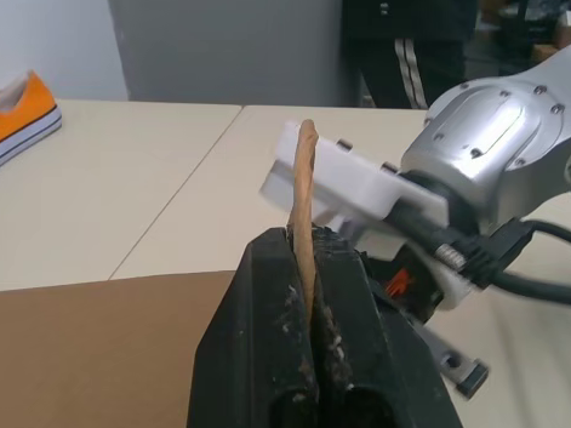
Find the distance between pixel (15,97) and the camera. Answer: About 595 mm from the camera.
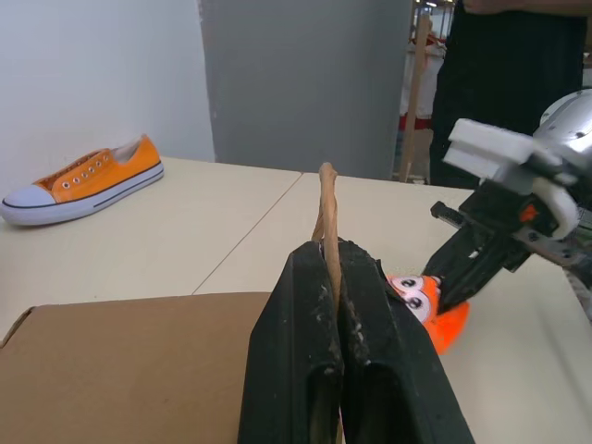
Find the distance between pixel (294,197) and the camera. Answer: About 573 mm from the camera.
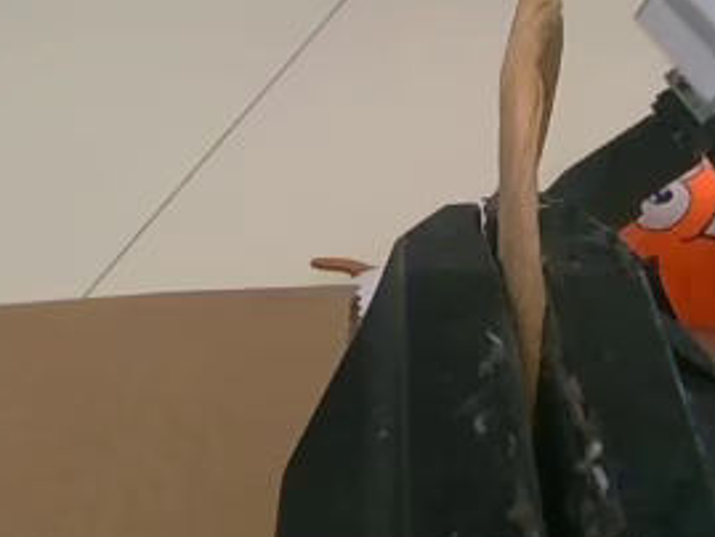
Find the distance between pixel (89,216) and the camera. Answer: About 423 mm from the camera.
